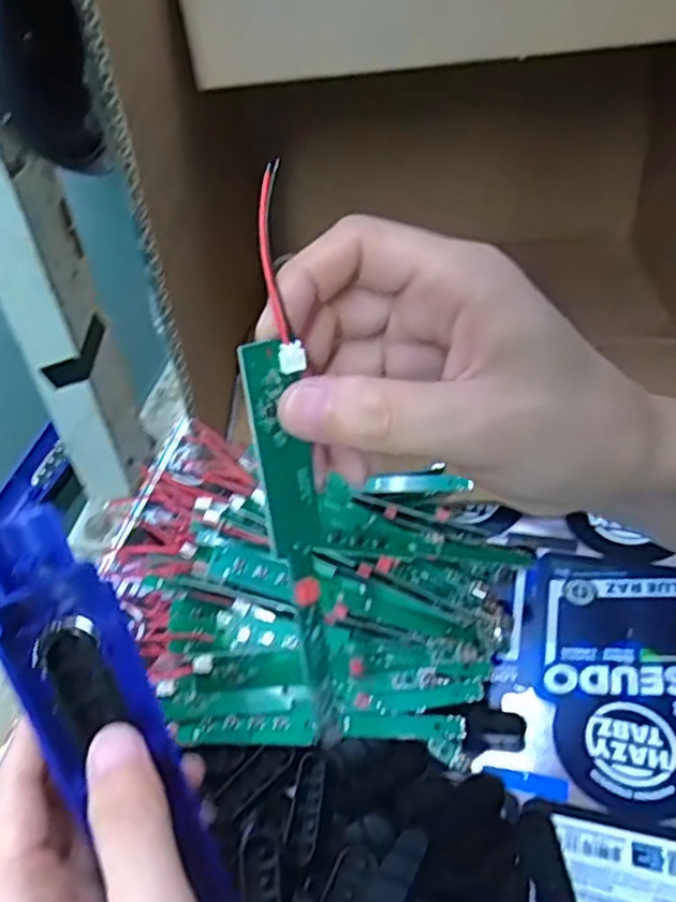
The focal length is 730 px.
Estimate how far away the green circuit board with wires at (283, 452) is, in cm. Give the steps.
Endpoints: (265, 170), (315, 741)
Actual size ≈ 18.0 cm
Apparent size = √((315 - 265)² + (741 - 170)²) = 573 px
Distance from the camera = focal length · actual size / apparent size = 730 · 18.0 / 573 = 22.9 cm
